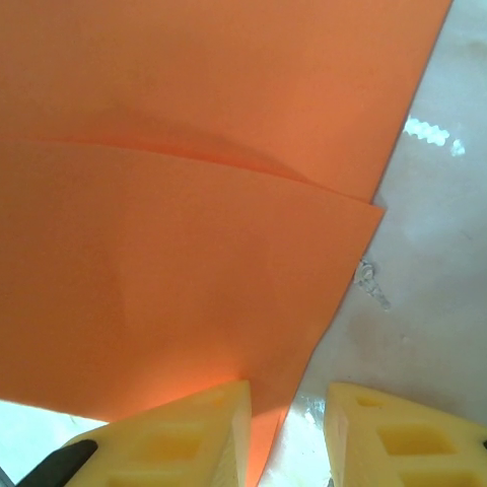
Prompt: Check whether the end effector's approach axis comes within 28 millimeters of the paper @ (139, 279).
1: Yes
2: No
Response: 2

Prompt: How much approach distance remains between the fingertips and the paper @ (139, 279) in mm? A rough figure will do.
Response: 15 millimeters

